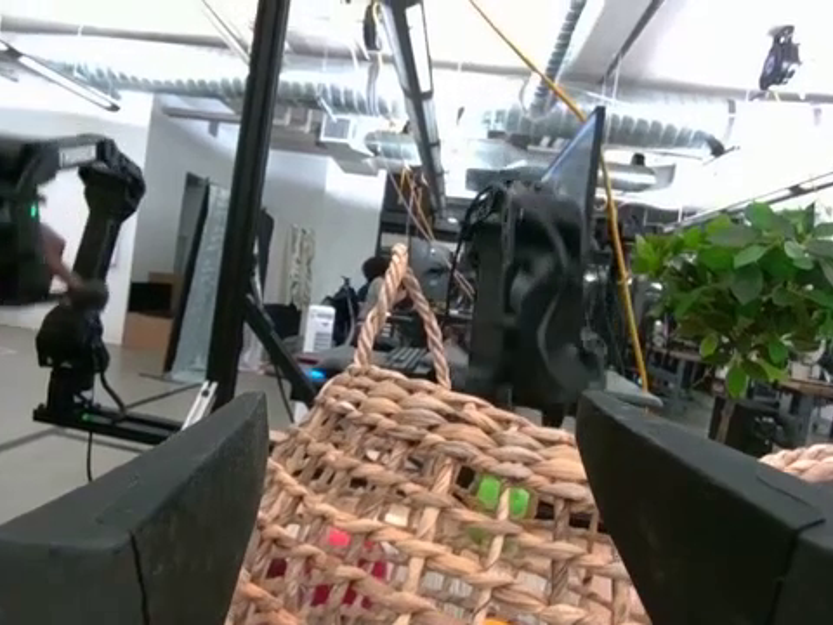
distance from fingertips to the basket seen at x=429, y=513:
0.119 metres
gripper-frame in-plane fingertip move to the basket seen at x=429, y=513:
right: 0.009 metres, then down: 0.089 metres
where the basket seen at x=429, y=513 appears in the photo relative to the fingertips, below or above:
below
